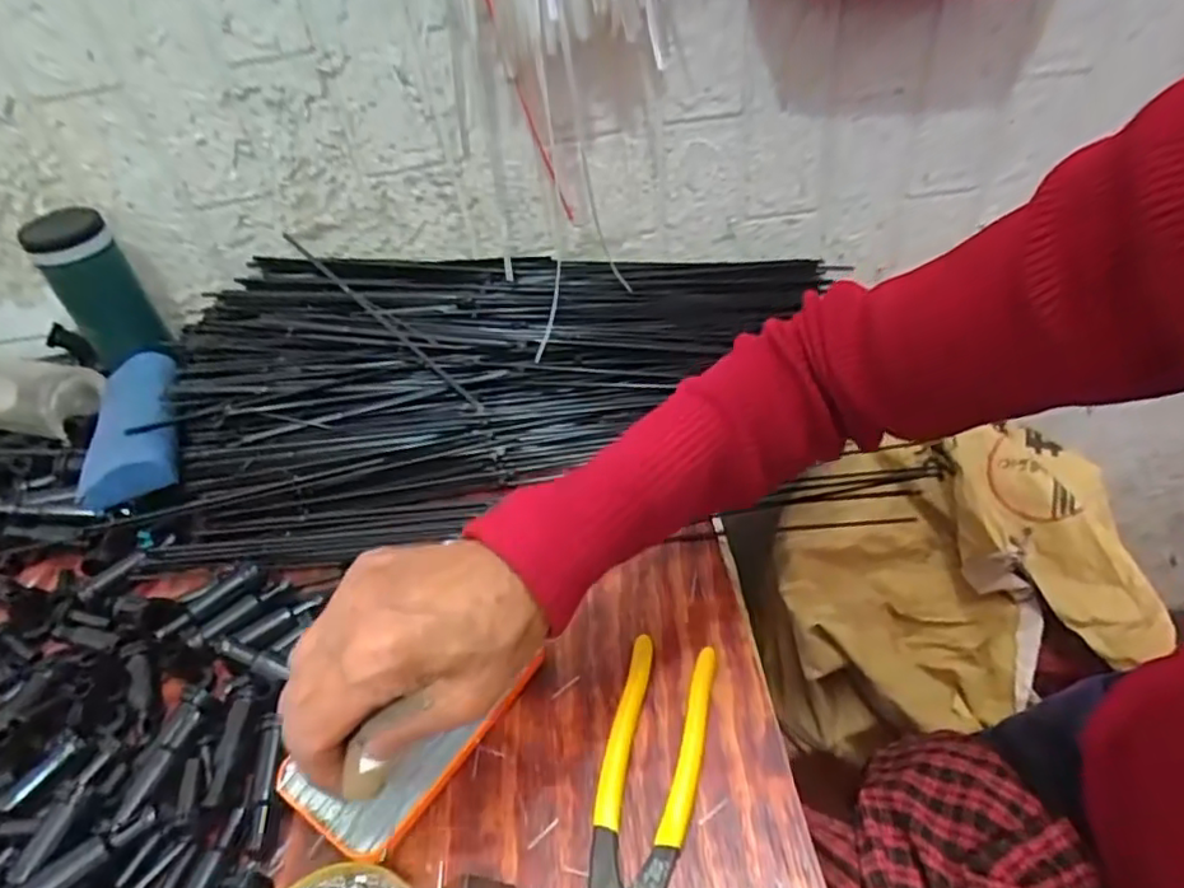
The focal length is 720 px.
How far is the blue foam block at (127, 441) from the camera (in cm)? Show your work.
Edges: (127, 359), (127, 503)
True size ≈ 11.5 cm
Apparent size = 503 - 359 = 144 px
Distance from the camera = focal length × true size / apparent size = 720 × 11.5 / 144 = 57.5 cm
